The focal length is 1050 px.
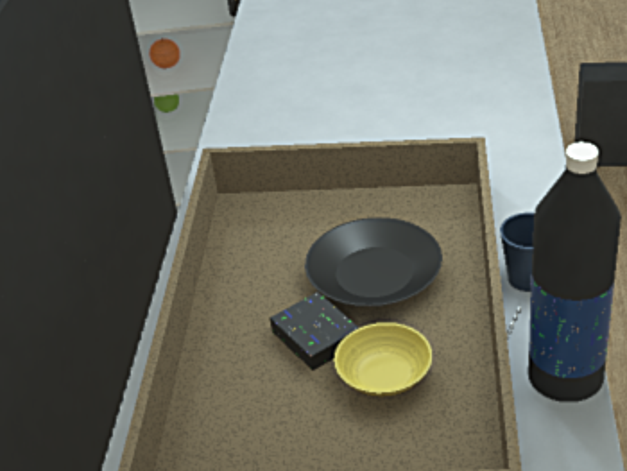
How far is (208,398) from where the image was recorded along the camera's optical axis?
4.022 ft

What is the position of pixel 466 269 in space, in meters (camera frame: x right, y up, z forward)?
(0.199, -0.044, 1.357)

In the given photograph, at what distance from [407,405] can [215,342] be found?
260 mm

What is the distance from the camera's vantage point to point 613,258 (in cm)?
105.5

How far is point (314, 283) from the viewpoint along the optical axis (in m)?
1.328

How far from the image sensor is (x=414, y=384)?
3.845 feet

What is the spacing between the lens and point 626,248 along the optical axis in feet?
9.221

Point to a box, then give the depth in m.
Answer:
[312, 330], 1.260 m

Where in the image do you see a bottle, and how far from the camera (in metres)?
[572,282], 1.055 metres

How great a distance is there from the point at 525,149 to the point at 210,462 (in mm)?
706

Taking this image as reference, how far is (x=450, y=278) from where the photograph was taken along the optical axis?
1.347 meters

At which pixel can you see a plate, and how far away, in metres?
(373, 262), 1.382 metres

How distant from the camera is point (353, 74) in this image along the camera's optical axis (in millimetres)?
1788

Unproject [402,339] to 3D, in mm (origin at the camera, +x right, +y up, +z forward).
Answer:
(106, -124, 1244)

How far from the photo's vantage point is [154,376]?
1.168m
